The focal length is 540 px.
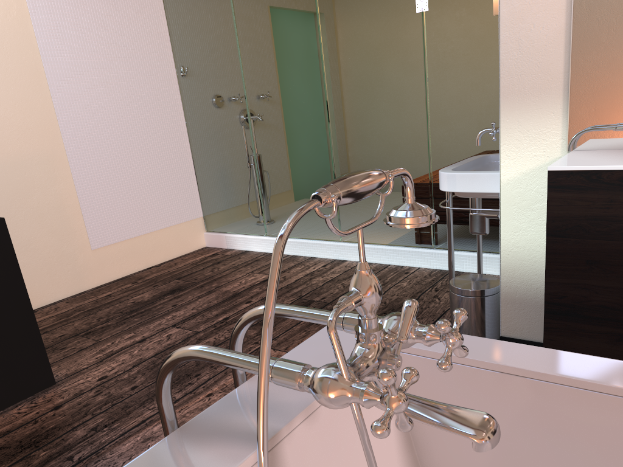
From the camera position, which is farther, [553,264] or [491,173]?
[491,173]

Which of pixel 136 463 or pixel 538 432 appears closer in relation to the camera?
pixel 136 463

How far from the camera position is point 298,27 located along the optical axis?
3.50 meters

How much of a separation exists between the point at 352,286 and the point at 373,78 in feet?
9.64

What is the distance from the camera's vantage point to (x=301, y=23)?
3.47 m

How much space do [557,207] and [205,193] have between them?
3286mm

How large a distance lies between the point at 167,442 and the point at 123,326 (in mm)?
2388

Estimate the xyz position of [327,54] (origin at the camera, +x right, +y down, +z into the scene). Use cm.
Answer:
(10, -128, 343)

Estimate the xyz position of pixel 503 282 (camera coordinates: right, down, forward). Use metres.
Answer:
(0.76, 0.11, 2.14)

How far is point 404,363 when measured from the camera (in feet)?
3.26

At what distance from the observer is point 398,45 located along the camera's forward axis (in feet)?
10.4

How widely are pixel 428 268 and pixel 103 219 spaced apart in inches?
88.5

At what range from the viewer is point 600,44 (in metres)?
1.71

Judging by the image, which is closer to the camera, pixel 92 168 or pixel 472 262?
pixel 472 262

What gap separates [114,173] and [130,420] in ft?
7.33

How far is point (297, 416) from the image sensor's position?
31.4 inches

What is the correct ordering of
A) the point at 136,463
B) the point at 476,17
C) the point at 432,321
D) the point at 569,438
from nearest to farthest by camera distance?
1. the point at 136,463
2. the point at 569,438
3. the point at 432,321
4. the point at 476,17

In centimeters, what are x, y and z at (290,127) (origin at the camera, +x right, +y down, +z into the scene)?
(-15, -89, 375)

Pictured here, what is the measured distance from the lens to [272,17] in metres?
3.59

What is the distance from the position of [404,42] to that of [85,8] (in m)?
2.12

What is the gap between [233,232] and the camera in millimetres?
4396

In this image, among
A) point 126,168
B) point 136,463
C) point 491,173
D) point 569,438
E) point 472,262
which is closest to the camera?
point 136,463

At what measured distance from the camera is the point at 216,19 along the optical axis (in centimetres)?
384
